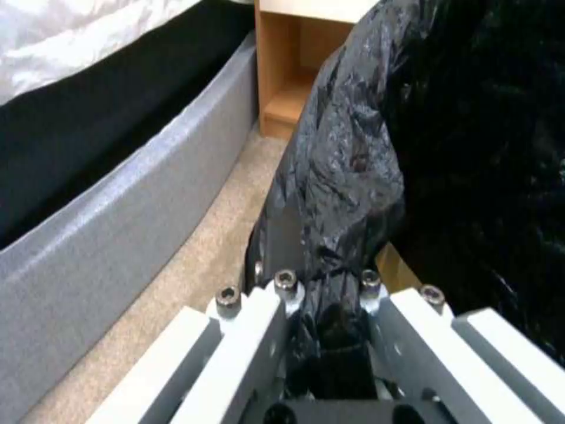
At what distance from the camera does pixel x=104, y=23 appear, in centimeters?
Around 39.8 centimeters.

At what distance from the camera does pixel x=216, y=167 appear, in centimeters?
Around 69.0 centimeters.

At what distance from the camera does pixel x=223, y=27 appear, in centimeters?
Around 67.9 centimeters.

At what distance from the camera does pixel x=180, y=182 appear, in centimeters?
Around 56.9 centimeters.

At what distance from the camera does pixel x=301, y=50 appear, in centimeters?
Around 100.7 centimeters.

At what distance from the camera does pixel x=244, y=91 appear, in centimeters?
Around 77.1 centimeters.

